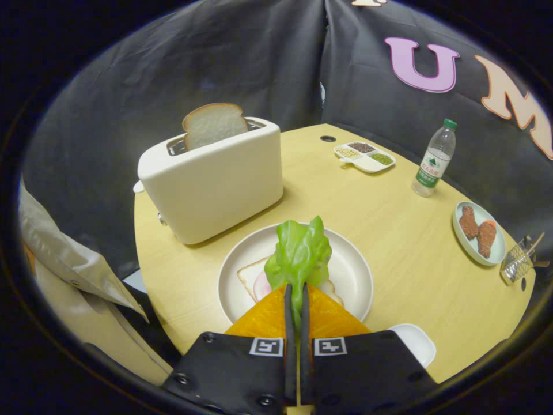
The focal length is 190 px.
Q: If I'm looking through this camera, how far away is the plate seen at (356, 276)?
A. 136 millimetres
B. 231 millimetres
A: B. 231 millimetres
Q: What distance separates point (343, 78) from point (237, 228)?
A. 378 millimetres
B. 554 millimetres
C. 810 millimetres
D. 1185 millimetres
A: C. 810 millimetres
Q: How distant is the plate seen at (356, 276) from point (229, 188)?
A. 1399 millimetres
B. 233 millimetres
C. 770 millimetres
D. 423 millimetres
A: B. 233 millimetres
